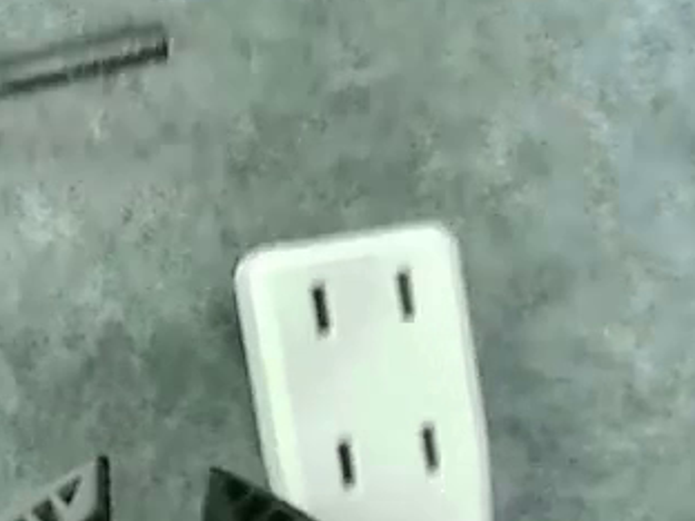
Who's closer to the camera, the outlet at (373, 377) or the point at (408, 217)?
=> The outlet at (373, 377)
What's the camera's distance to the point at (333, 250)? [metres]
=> 0.14 metres
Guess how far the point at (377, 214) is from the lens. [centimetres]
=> 17 centimetres
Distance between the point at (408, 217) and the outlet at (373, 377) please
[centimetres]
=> 4 centimetres
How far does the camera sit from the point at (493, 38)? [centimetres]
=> 18 centimetres
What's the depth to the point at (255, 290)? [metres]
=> 0.14 metres
